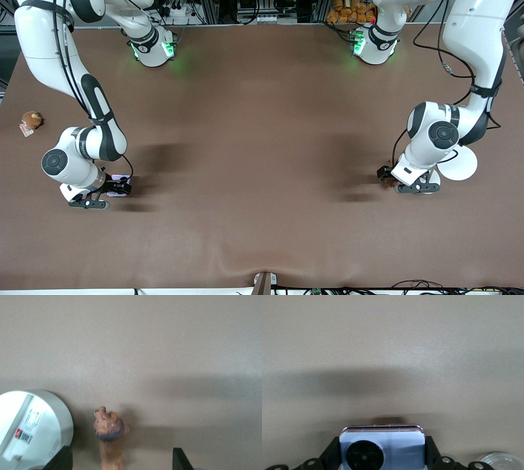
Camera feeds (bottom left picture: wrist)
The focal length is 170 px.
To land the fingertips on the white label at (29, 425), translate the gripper 5 inches to the left, 0 inches up and 3 inches forward.
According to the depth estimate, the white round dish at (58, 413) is 9 inches from the camera.
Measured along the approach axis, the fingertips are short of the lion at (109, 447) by 1 inch.
